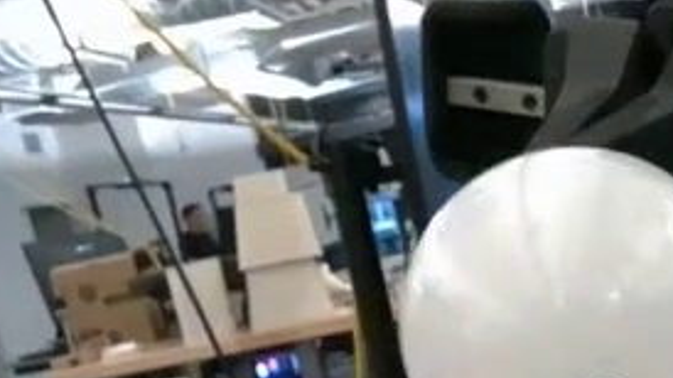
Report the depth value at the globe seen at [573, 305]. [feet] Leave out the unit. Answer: 0.4
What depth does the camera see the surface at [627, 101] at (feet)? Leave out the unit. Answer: 0.7
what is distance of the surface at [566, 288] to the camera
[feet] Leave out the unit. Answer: 0.4
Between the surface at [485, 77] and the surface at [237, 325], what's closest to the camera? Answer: surface at [485, 77]
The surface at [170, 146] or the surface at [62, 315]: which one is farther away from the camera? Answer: surface at [170, 146]
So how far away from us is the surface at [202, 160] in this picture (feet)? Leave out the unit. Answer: 17.5
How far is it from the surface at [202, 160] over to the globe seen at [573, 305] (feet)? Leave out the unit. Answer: 17.3
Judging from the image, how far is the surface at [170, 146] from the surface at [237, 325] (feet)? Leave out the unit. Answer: 9.8
